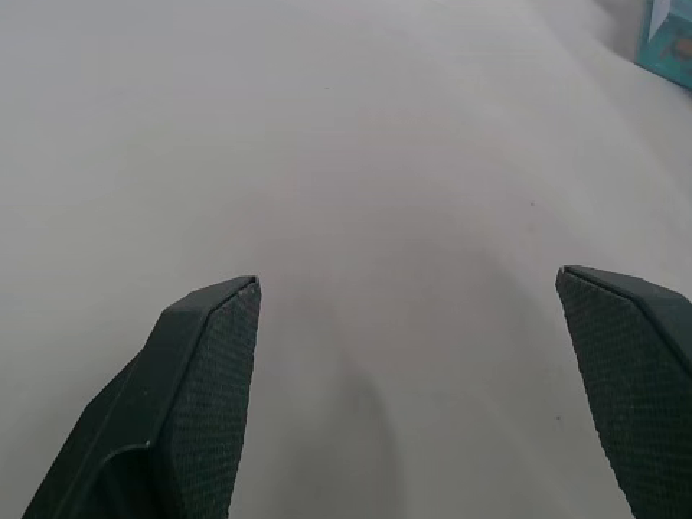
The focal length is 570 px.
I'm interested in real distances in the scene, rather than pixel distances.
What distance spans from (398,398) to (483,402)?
0.067ft

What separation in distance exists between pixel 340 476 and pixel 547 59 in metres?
0.233

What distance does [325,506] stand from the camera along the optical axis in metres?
0.107

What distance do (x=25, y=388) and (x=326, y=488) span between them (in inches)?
2.37

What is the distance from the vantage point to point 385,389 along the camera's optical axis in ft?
0.421

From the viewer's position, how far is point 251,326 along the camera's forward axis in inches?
4.26

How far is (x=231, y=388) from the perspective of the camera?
0.287 feet

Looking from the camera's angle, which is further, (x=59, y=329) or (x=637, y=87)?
(x=637, y=87)

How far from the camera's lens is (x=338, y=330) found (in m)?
0.135

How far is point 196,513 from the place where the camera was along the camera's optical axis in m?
0.069

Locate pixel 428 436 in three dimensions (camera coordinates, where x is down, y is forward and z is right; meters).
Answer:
(0.039, 0.124, 0.018)

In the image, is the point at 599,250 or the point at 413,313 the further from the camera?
the point at 599,250

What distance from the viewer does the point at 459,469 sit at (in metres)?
0.120

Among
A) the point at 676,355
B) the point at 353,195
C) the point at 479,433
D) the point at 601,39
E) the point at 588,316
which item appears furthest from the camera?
the point at 601,39

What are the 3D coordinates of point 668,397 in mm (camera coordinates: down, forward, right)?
(17, 69, 40)

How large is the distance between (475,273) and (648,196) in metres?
0.101

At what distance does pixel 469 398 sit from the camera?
0.131 meters

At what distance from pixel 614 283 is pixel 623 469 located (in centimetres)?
2.7

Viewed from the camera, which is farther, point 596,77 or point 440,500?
point 596,77

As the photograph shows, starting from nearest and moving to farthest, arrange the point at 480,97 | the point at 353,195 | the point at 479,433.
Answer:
the point at 479,433, the point at 353,195, the point at 480,97

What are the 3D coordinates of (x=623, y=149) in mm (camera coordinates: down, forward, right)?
(-47, 234, 117)

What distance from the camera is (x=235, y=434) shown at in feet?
0.298

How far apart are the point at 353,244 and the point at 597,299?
0.247ft
